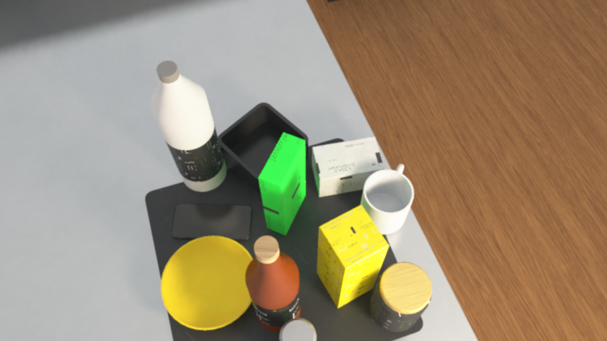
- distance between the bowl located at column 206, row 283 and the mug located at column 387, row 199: 36.8 cm
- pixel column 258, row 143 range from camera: 105.5 cm
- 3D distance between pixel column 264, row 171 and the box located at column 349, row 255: 18.7 cm
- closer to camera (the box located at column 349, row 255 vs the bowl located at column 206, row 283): The box
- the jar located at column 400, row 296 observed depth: 77.5 cm
